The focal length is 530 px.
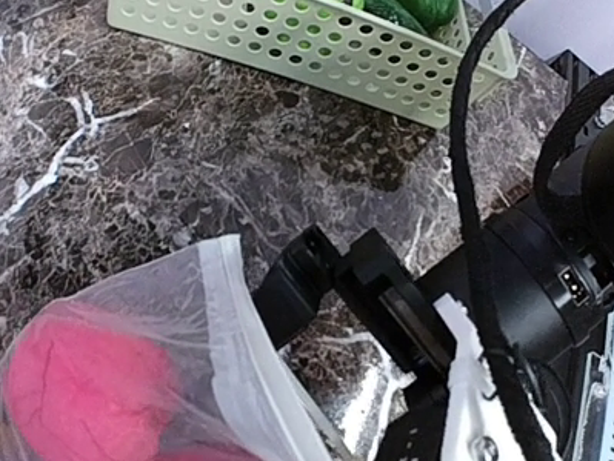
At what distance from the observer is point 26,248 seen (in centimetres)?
25.0

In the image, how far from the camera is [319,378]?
28.2 centimetres

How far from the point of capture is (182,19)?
0.320 metres

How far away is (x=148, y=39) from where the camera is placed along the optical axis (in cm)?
33.8

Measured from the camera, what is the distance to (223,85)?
1.133 feet

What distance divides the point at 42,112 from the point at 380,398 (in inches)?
10.25

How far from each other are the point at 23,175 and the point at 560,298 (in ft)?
0.882

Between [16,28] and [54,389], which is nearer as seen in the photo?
[54,389]

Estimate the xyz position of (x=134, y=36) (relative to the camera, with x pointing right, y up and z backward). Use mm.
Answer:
(-121, 133, -335)

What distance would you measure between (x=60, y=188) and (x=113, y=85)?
80 millimetres

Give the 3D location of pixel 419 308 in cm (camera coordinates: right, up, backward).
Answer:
(3.5, -2.4, -16.1)

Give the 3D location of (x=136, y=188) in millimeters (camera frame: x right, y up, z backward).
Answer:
(-97, 24, -290)

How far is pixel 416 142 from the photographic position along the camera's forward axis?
1.297 ft

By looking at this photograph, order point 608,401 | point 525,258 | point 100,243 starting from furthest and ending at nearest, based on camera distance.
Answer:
1. point 608,401
2. point 100,243
3. point 525,258

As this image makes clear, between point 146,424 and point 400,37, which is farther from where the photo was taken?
point 400,37

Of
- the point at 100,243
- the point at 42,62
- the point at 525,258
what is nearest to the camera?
the point at 525,258

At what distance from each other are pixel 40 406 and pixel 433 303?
152 mm

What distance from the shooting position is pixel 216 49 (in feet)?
1.132

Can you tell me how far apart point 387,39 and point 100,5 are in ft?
0.666

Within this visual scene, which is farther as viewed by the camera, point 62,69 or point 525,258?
point 62,69

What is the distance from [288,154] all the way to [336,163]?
35 millimetres

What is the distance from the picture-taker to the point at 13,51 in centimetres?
29.3

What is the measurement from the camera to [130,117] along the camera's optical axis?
307mm
